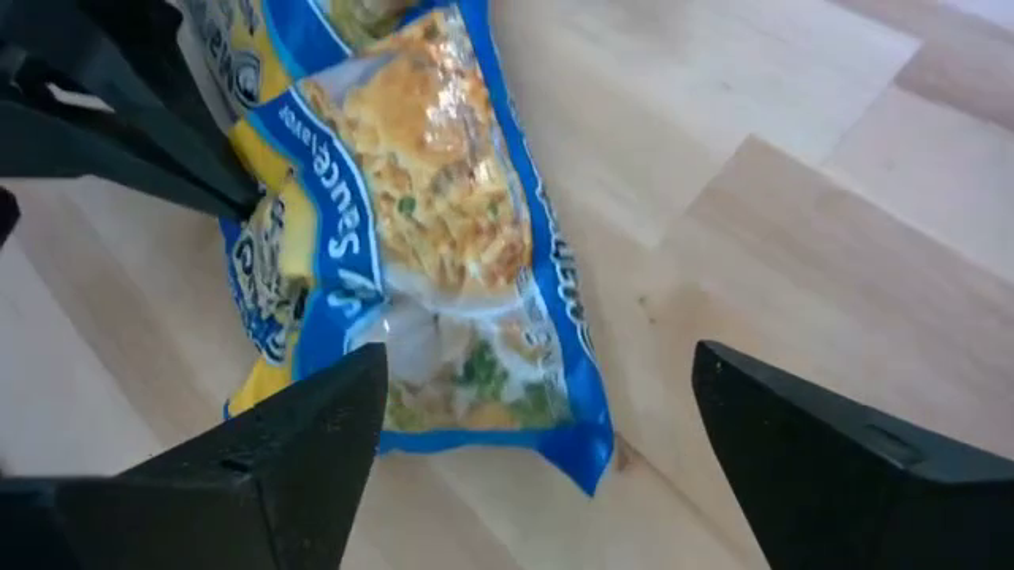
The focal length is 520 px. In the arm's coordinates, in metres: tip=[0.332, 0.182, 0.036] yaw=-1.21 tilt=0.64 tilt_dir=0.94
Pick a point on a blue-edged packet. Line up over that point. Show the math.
Blue-edged packet: at (400, 247)
Going straight down, the gripper lands at: (578, 370)
Gap right in the picture ≈ -0.040 m
Gap up in the picture ≈ 0.030 m
Picture right, in the arm's axes = (cos(yaw), sin(yaw)) = (cos(-1.21), sin(-1.21)) = (0.353, -0.936)
Picture up, in the arm's axes = (-sin(yaw), cos(yaw)) = (0.936, 0.353)
Move = gap right · picture right + gap up · picture up = -0.040 · (0.353, -0.936) + 0.030 · (0.936, 0.353) = (0.014, 0.048) m
Target = tip + move = (0.332, 0.182) + (0.014, 0.048) = (0.346, 0.230) m
Length of the move = √(0.014² + 0.048²) = 0.050 m
Lined up to begin with (within 0.02 m)? 0.050 ≥ 0.02, so no
